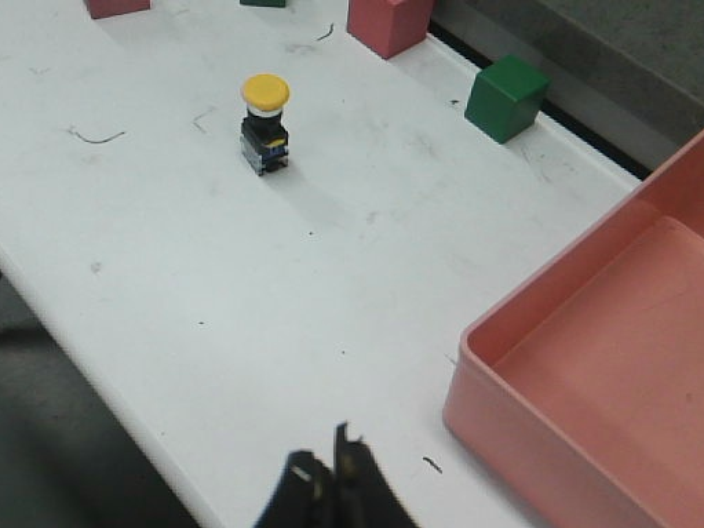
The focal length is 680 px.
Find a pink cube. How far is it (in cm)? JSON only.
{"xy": [387, 26], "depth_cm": 65.2}
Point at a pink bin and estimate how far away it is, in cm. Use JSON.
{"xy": [608, 385], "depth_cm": 48.5}
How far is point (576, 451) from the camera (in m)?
0.355
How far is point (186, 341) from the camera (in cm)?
48.6
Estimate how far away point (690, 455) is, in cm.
46.2
